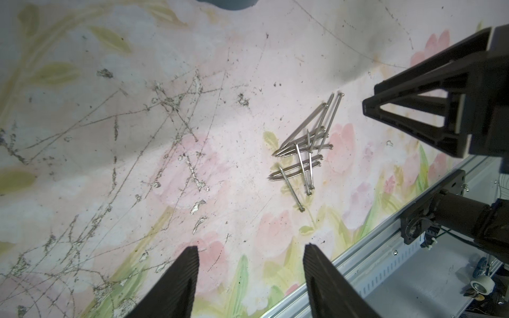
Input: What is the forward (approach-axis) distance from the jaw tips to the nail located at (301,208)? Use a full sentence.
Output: In the pointing direction, the distance still to close between the jaws and the nail located at (301,208) is 11.7 cm.
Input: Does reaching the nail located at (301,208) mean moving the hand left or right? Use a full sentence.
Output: Relative to the gripper, the nail located at (301,208) is on the right.
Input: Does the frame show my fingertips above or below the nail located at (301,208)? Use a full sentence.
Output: The fingertips appear below the nail located at (301,208) in the frame.
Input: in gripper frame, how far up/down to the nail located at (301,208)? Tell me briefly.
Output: Move 7.6 cm down.
